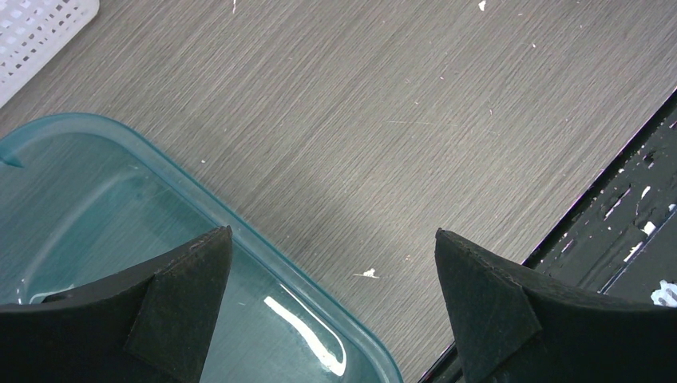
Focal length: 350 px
From this vantage point, how far off is the point at x=503, y=216 in cm? Leave out the unit.
32.0

From this vantage point, how far off is the point at x=502, y=267 in cm? Leave out the unit.
9.8

From this vantage point, how far off is the point at x=208, y=184 in cm? Leave out the unit.
32.3

